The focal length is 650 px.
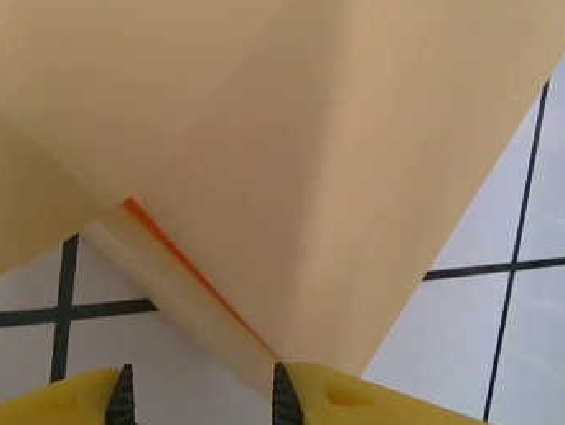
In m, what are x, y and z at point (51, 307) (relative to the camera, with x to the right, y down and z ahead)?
(-0.056, 0.023, 0.153)

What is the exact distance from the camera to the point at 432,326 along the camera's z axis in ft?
0.857

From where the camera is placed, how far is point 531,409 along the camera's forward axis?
1.076 ft

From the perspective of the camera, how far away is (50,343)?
15.5cm

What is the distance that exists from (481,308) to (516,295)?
25 millimetres

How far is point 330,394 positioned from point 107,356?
0.329 feet

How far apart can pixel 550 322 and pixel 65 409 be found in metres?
0.289

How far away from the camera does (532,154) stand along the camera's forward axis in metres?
0.281

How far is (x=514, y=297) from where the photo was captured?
297mm

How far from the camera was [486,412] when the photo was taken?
0.302 m

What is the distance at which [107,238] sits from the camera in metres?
0.149

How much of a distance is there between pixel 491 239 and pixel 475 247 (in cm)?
1.0

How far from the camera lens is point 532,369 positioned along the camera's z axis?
32.1 centimetres

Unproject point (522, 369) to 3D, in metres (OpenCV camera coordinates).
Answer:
(0.106, 0.070, 0.315)

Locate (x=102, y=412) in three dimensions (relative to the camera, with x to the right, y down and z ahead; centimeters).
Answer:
(-2.1, 2.3, 7.4)

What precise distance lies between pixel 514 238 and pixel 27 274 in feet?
0.683

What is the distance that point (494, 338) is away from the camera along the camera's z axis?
0.960ft
